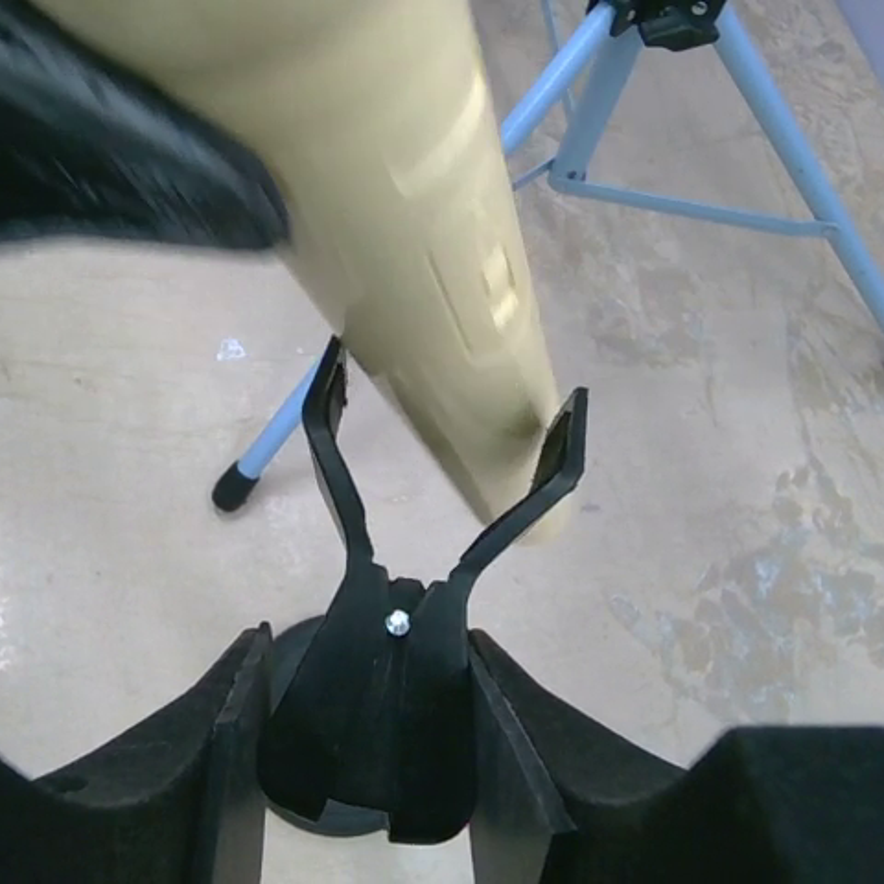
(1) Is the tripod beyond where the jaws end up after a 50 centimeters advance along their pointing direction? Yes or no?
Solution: No
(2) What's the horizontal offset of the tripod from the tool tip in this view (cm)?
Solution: 10.6 centimeters right
